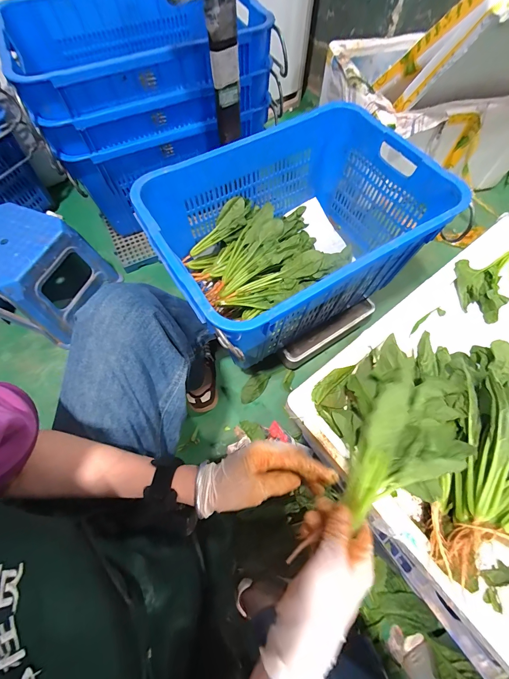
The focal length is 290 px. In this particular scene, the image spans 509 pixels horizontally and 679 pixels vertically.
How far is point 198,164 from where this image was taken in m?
0.624

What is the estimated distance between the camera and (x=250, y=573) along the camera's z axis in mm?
586

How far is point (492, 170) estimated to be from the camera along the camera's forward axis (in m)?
1.057

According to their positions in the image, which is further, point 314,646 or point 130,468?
point 130,468

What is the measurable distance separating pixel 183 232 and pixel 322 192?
0.457 m

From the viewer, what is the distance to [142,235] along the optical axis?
1.004 metres

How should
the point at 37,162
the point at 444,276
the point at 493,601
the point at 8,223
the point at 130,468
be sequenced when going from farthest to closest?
1. the point at 37,162
2. the point at 8,223
3. the point at 444,276
4. the point at 493,601
5. the point at 130,468

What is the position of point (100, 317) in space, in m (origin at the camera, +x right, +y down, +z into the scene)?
(-0.183, -0.026, 0.349)

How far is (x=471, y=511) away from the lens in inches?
13.87

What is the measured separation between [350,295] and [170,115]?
2.016ft

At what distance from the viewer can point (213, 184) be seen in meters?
0.684

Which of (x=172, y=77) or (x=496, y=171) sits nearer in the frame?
(x=172, y=77)

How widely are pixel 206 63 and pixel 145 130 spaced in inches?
7.88

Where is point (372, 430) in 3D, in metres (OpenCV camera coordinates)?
(0.135, 0.105, 0.337)

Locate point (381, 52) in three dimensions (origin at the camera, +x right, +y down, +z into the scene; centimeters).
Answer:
(42.9, -96.7, 99.2)

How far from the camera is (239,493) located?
0.299 m

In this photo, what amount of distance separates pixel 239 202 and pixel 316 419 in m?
0.587

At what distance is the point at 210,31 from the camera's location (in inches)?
20.34

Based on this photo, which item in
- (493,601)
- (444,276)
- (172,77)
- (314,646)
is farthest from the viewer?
(172,77)

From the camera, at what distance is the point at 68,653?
18.5cm

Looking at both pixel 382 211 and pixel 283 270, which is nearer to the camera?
pixel 283 270

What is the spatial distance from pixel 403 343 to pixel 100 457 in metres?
0.479

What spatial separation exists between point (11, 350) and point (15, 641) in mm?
910
